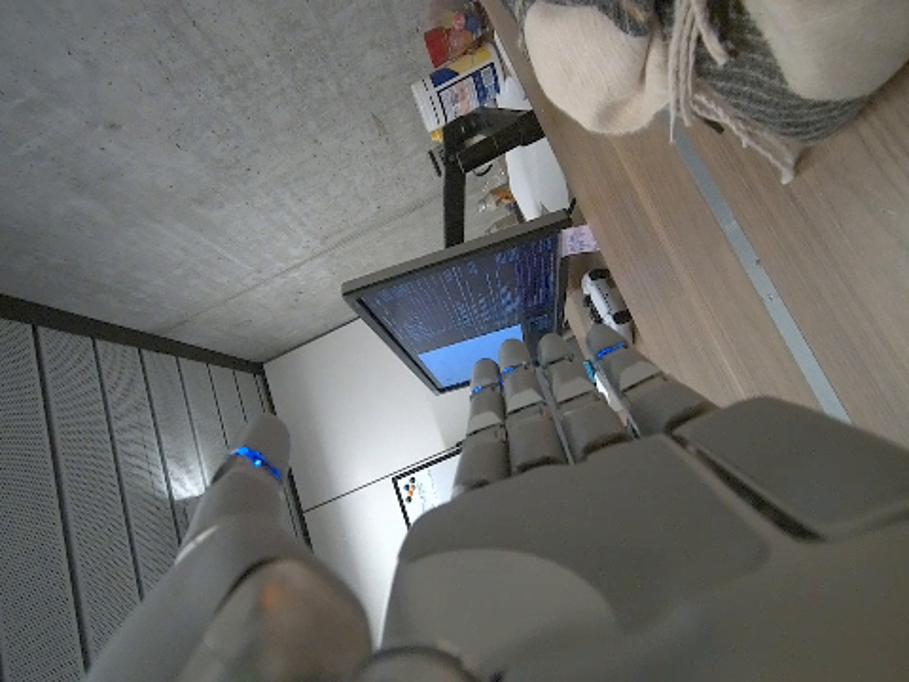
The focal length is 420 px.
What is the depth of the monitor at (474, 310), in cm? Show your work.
Physical size ~ 36.3 cm
Edge pixels: (385, 341), (564, 280)
Size in pixels = sqrt((564 - 385)**2 + (341 - 280)**2) = 189 px
Depth = focal length * physical size / size in pixels = 420 * 36.3 / 189 = 80.7 cm
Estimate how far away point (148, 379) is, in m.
1.743
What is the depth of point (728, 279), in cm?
33.3
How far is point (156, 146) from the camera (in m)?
1.079
